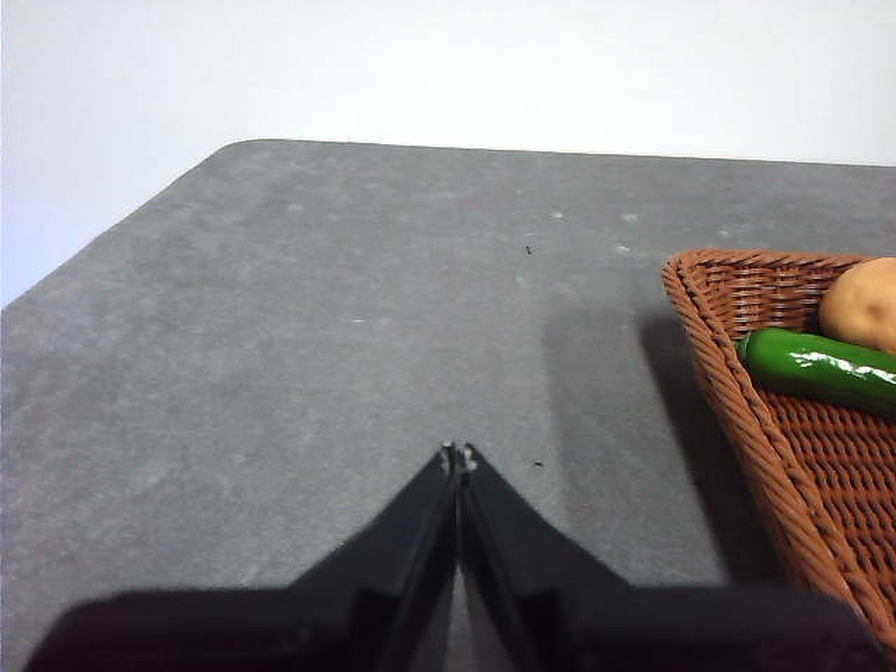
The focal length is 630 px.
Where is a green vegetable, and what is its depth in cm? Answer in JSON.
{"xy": [804, 364], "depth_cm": 32.4}
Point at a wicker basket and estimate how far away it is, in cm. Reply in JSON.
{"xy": [816, 461], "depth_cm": 29.7}
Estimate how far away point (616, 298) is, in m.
0.445
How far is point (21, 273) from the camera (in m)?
0.821
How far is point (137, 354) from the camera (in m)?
0.370
